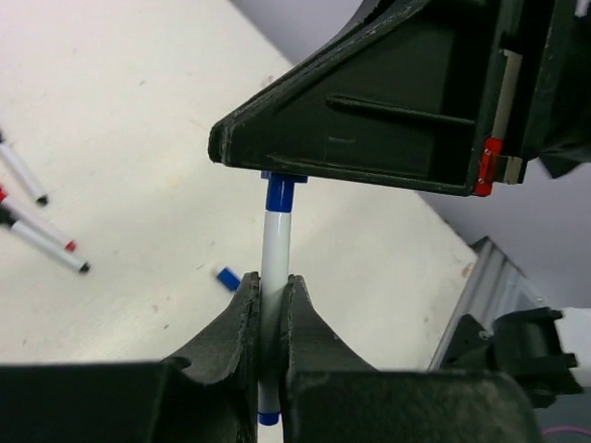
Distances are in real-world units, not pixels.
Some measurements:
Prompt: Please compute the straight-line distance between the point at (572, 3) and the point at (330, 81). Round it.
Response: 8cm

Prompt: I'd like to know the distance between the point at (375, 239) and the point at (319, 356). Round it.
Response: 50cm

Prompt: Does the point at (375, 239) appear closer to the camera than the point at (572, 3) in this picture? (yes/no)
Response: No

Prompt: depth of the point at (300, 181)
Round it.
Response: 13cm

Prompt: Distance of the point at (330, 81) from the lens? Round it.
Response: 12cm

